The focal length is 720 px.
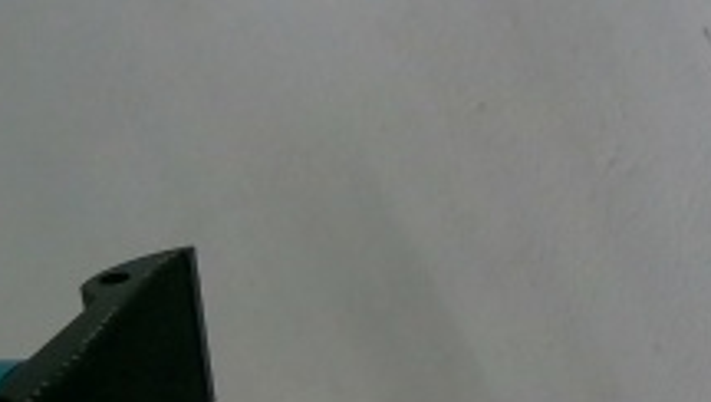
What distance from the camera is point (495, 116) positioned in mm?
198

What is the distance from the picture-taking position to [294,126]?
198 mm

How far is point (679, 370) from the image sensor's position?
0.646 feet

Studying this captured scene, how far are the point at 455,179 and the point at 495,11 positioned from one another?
4.8cm

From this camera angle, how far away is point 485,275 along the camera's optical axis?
0.197 meters

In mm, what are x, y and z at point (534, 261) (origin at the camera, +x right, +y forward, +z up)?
(51, 197, -17)

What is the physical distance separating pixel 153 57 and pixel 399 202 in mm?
75

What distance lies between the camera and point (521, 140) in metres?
0.198

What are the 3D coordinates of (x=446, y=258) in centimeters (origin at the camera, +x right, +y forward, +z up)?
(2.6, 19.8, -1.6)

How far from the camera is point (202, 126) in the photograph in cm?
19.9

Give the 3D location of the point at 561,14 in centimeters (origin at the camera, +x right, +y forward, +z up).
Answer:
(5.9, 19.9, 5.3)

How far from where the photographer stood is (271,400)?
0.197 metres

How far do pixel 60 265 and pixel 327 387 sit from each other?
7.7cm

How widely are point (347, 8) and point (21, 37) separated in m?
0.084

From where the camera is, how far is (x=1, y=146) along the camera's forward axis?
0.199 m

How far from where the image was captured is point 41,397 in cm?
6.8

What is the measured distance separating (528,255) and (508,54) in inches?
2.23
